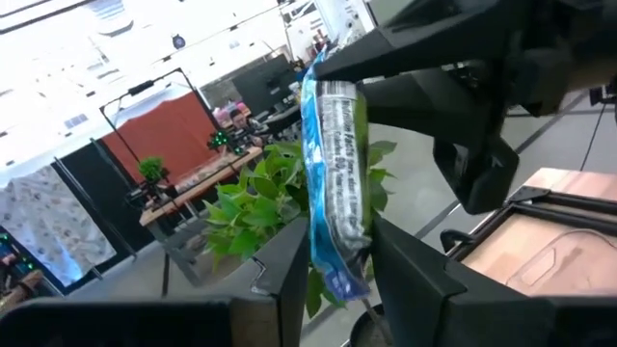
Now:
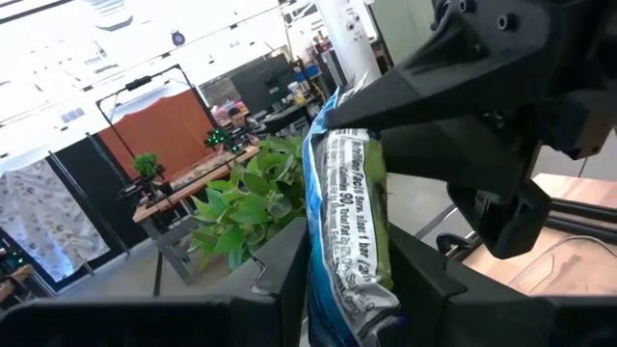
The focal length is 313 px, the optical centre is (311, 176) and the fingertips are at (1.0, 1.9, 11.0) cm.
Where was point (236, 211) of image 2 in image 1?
[248, 214]
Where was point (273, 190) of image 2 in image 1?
[282, 193]
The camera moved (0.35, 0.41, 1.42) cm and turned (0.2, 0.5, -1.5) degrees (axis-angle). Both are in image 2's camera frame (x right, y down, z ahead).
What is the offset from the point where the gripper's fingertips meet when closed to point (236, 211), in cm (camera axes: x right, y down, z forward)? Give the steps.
Match in image 1: (248, 214)
Lens distortion: small
With the camera's turn undone = (248, 214) rotated by (-0.2, -0.5, 1.5) degrees = (244, 213)
Disparity in x = 244 - 236 = 8 px, too small to triangulate
Depth ≈ 26.9 cm
Right of the camera = (x - centre x) * depth / focal length = (236 - 311) * 26.9 / 313 = -6.4 cm
Down from the camera = (y - centre y) * depth / focal length = (211 - 176) * 26.9 / 313 = 3.0 cm
Offset = (right, down, depth) - fingertips = (-6.4, 3.0, 26.9) - (1.0, 1.9, 11.0) = (-7.4, 1.1, 15.9) cm
Between the fingers? no
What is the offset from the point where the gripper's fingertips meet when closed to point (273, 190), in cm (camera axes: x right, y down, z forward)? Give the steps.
Match in image 1: (282, 193)
Lens distortion: small
With the camera's turn undone = (282, 193) rotated by (-0.2, -0.5, 1.5) degrees = (279, 193)
Disparity in x = 279 - 273 = 6 px, too small to triangulate
Depth ≈ 27.5 cm
Right of the camera = (x - centre x) * depth / focal length = (273 - 311) * 27.5 / 313 = -3.3 cm
Down from the camera = (y - centre y) * depth / focal length = (190 - 176) * 27.5 / 313 = 1.2 cm
Offset = (right, down, depth) - fingertips = (-3.3, 1.2, 27.5) - (1.0, 1.9, 11.0) = (-4.3, -0.7, 16.5) cm
Between the fingers? no
